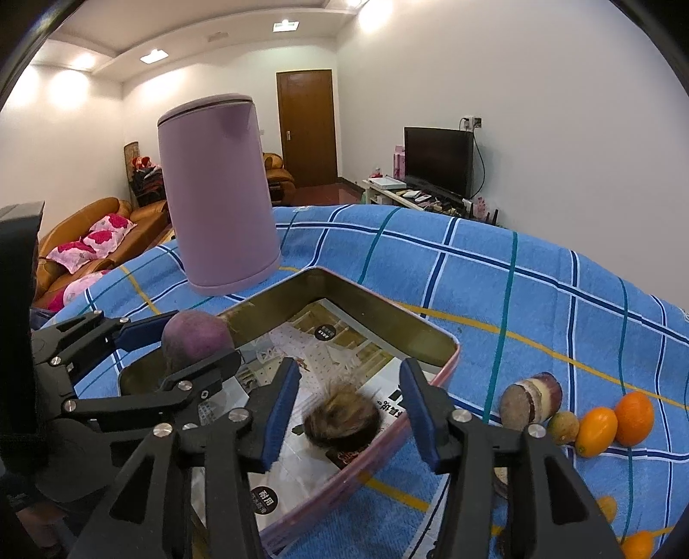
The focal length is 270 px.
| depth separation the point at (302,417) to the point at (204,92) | 248 centimeters |
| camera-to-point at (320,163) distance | 391 centimeters |
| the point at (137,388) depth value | 14 centimeters |
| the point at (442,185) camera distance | 162 centimeters |
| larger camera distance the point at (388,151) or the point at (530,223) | the point at (388,151) |
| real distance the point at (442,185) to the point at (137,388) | 188 centimeters |
